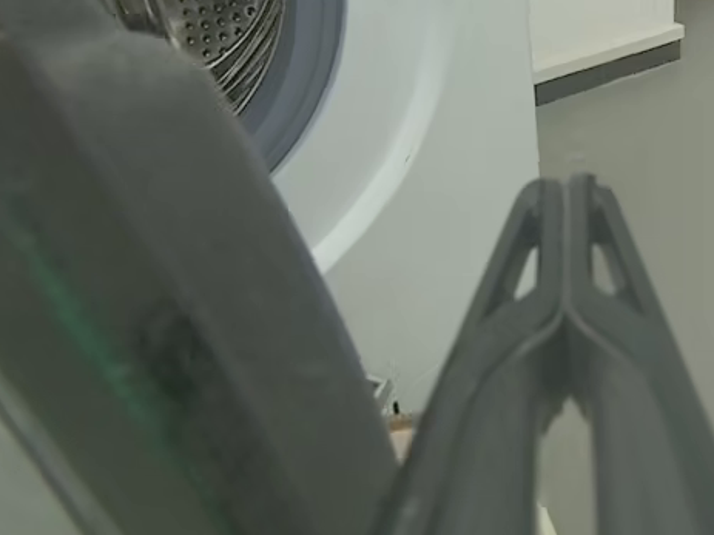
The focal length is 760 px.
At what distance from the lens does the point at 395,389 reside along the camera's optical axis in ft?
2.26

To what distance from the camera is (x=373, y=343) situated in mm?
656

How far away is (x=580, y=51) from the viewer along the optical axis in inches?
50.62

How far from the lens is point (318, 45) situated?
0.53m

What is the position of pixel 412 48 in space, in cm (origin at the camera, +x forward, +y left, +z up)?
(54.7, -3.6, 15.6)

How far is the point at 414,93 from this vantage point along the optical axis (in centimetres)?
56.7

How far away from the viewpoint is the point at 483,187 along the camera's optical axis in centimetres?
61.2

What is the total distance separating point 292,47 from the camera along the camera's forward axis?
527mm

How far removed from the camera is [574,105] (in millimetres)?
1290

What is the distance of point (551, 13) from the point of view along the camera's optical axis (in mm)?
1230
